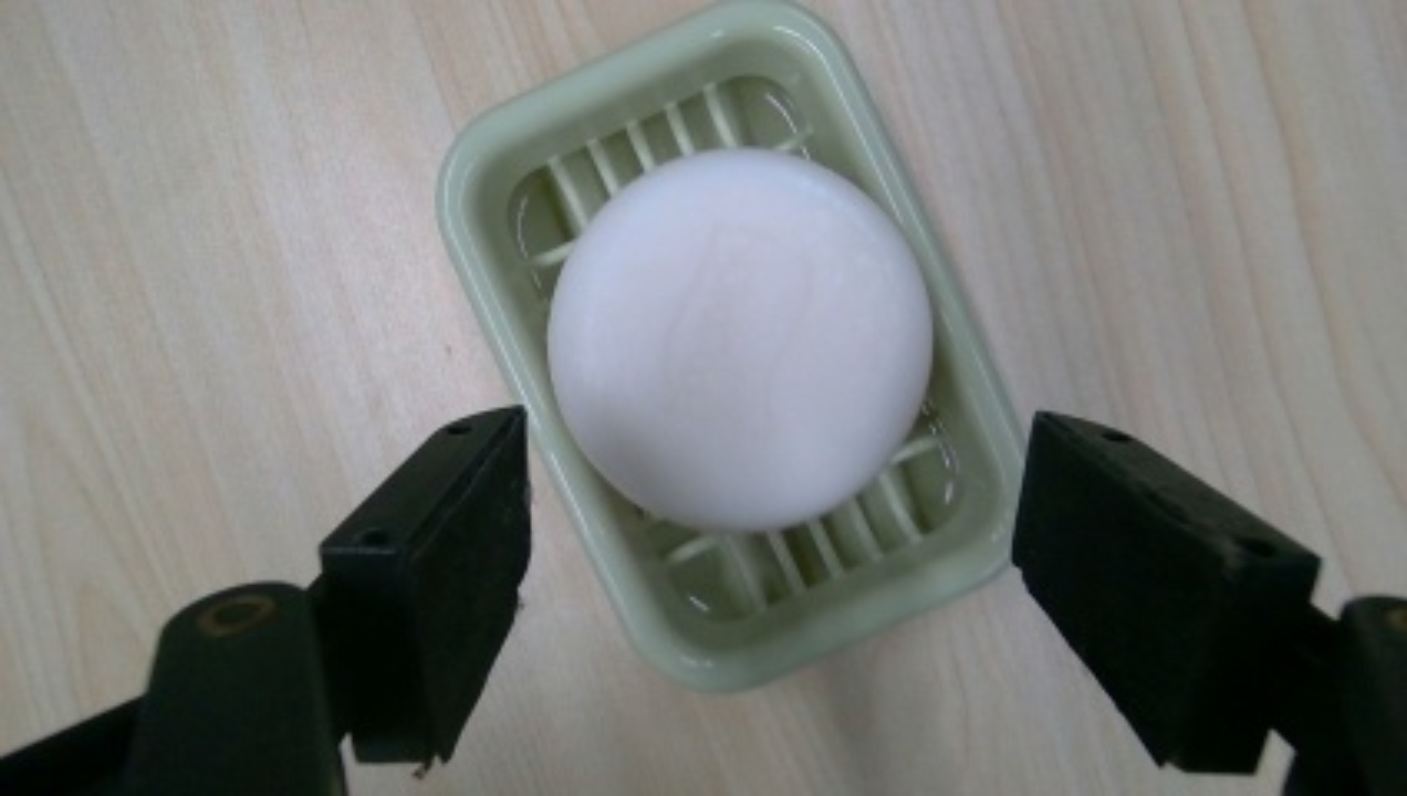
Across, is the soap at x=741, y=339 bigger than 3.2 inches?
[A] No
[B] Yes
Answer:
A
I want to know how far the soap at x=741, y=339 is from the camera.
[A] 4.5 inches
[B] 2.8 inches
[C] 1.8 inches
Answer:
A
